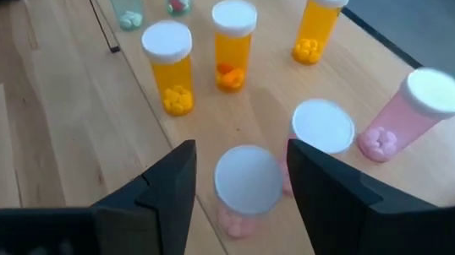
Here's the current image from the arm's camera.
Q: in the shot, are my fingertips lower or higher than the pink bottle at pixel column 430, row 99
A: Lower.
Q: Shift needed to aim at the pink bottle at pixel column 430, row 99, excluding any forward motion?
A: 97 mm to the right; 9 mm up.
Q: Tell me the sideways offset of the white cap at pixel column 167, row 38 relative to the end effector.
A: 39 mm to the left.
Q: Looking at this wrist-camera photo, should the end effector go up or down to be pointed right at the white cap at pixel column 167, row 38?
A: Up.
